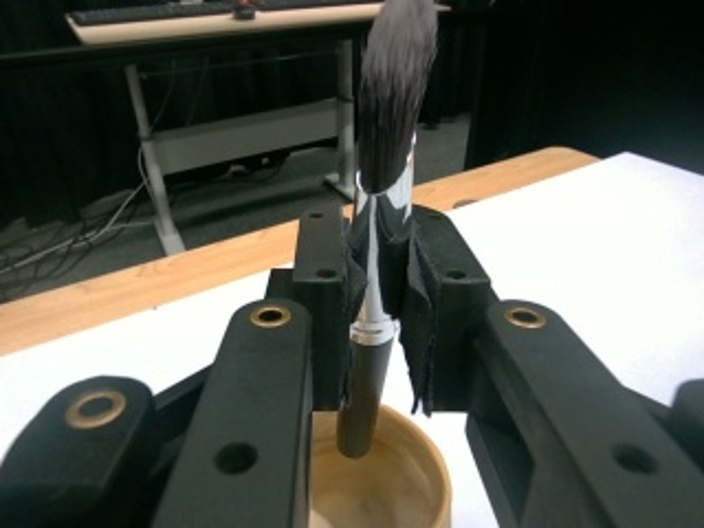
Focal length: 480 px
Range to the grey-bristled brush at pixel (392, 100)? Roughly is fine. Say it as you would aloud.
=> Eighty-three millimetres
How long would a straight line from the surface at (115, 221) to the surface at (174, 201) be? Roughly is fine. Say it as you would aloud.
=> Two hundred fifty-eight millimetres
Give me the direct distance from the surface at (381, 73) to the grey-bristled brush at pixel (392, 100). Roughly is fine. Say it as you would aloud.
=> Five millimetres
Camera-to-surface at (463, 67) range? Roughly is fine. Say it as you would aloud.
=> Two thousand six hundred twenty-three millimetres
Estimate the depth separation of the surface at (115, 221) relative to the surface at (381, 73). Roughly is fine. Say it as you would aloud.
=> One thousand eight hundred nine millimetres
